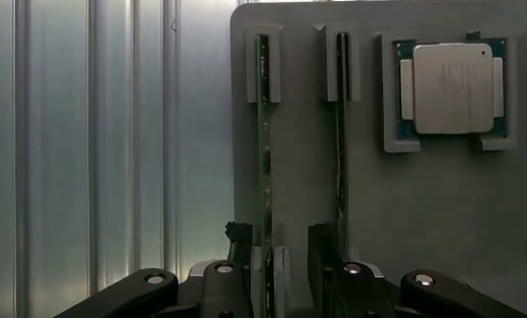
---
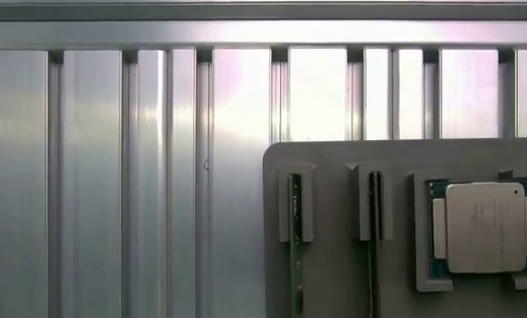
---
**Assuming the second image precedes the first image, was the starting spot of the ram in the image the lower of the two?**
Yes

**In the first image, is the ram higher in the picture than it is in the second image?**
Yes

